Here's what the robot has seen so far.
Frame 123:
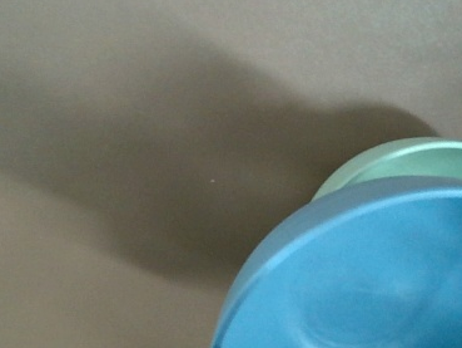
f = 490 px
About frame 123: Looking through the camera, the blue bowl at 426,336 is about 0.199 m away.
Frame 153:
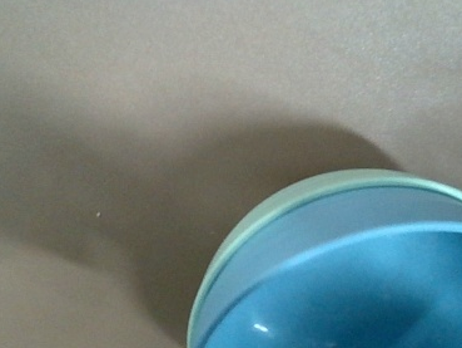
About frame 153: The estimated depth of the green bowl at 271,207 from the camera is 0.175 m.
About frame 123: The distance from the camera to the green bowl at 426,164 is 0.249 m.
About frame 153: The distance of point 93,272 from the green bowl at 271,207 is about 0.096 m.
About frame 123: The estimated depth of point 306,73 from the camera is 0.259 m.
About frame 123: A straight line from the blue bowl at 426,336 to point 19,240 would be 0.226 m long.
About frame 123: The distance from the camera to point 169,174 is 0.275 m.
